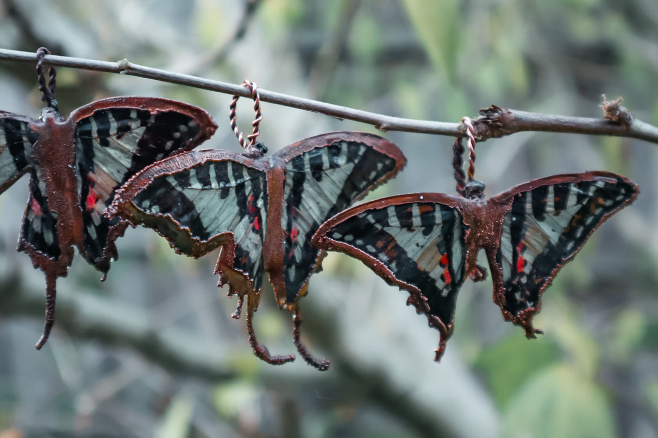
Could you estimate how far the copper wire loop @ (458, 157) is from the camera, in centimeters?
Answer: About 18.9 centimeters from the camera.
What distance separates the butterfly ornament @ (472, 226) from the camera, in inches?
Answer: Around 7.2 inches.
